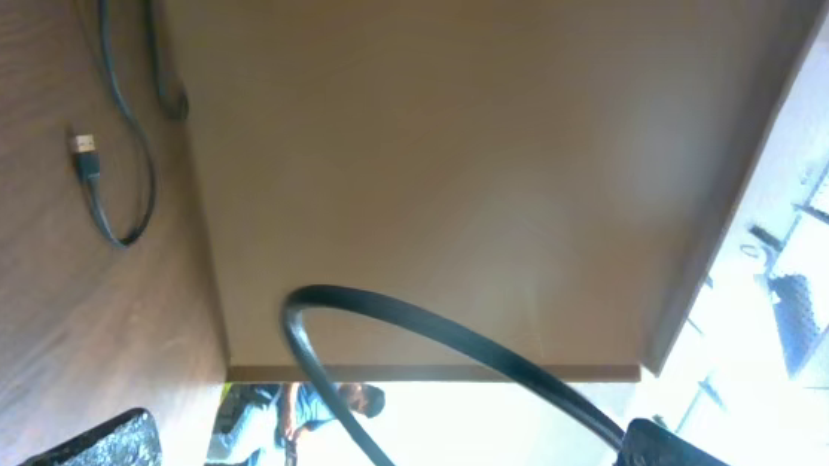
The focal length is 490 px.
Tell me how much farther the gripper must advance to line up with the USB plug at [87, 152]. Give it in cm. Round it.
29
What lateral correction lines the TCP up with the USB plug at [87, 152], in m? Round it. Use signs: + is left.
+0.24
